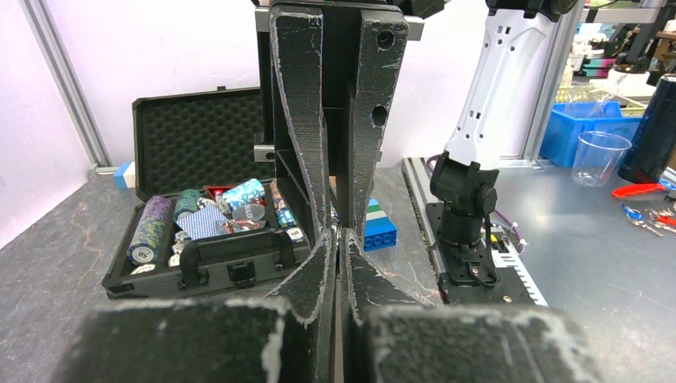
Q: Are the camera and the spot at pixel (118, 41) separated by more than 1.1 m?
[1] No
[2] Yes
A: [1] No
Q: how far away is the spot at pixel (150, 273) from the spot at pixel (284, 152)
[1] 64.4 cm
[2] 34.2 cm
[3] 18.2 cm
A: [2] 34.2 cm
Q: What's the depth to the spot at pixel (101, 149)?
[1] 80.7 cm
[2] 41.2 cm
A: [1] 80.7 cm
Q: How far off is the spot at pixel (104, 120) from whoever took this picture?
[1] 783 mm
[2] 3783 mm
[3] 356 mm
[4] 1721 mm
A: [1] 783 mm
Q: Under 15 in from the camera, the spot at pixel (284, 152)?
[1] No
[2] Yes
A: [2] Yes
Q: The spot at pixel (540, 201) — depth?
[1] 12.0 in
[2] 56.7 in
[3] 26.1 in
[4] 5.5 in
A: [3] 26.1 in
